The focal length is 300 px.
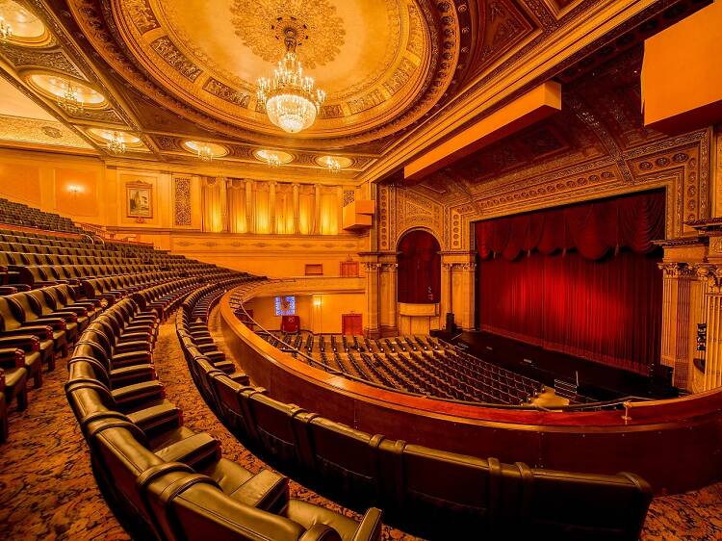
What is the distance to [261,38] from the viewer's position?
612 cm

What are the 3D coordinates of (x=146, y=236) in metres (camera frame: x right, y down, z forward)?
(-7.04, -1.12, 9.78)

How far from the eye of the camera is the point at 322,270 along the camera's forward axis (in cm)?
1162

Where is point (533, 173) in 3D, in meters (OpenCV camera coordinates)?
(4.19, -2.34, 7.21)

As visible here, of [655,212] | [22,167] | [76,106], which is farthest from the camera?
[22,167]

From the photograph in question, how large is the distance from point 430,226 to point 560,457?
9749 mm

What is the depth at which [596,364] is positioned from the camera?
263 inches

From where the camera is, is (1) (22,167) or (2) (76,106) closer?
(2) (76,106)

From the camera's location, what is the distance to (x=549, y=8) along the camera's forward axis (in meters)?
3.72

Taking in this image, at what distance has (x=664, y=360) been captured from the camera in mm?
5090

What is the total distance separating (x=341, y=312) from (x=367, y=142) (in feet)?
20.0

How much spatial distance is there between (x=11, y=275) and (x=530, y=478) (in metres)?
4.73

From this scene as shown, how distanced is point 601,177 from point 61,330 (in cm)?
848

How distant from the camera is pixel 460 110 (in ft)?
19.4

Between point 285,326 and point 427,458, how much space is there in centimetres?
1063

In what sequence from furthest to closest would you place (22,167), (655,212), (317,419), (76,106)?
(22,167) → (76,106) → (655,212) → (317,419)

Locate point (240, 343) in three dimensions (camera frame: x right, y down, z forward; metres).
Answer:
(-1.13, 0.68, 2.79)

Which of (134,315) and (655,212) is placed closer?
(134,315)

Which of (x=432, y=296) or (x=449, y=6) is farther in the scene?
(x=432, y=296)

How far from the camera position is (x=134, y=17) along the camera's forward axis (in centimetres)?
517

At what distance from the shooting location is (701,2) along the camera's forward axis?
3.13 m

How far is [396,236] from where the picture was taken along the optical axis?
421 inches

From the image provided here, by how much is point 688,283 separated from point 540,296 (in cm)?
348
